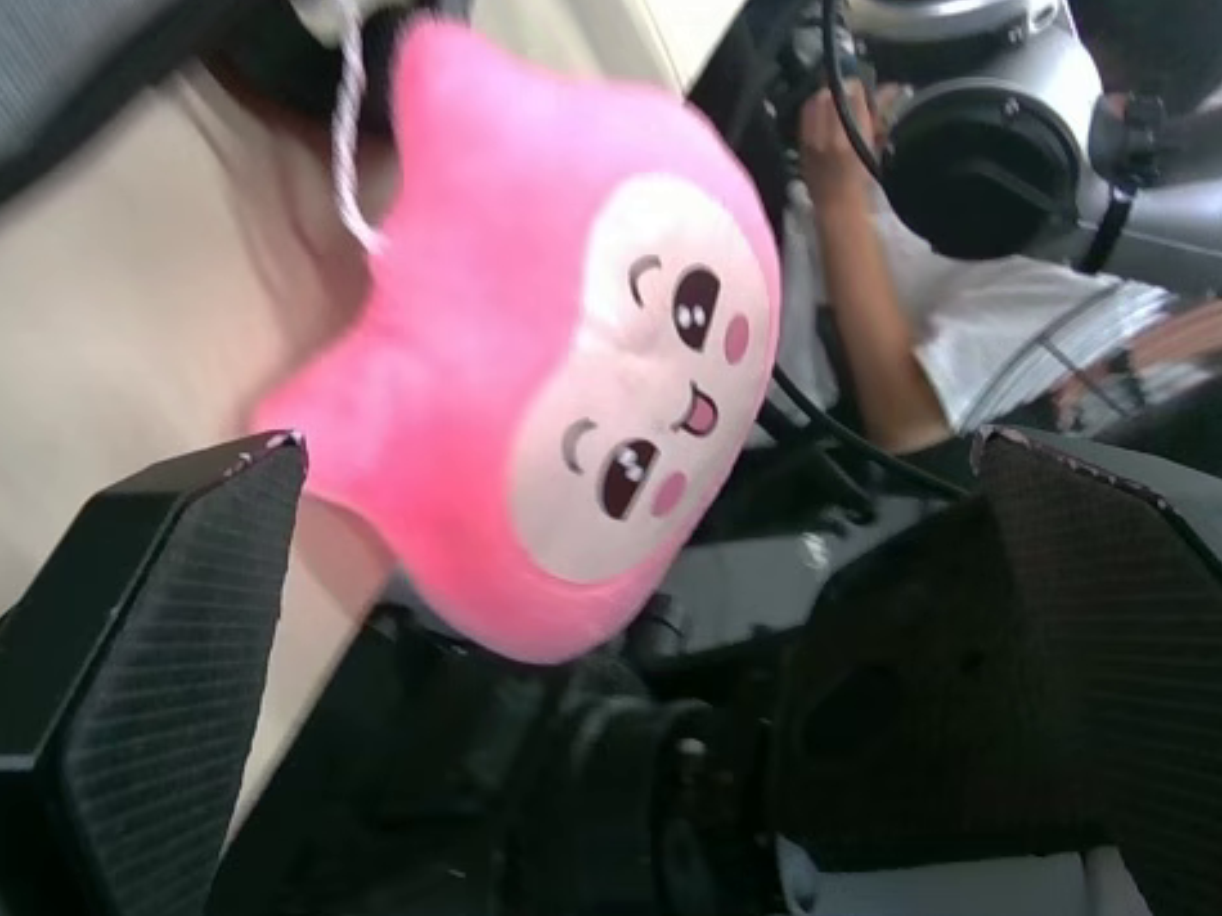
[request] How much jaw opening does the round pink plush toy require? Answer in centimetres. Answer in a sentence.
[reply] That'd be about 7.5 cm.
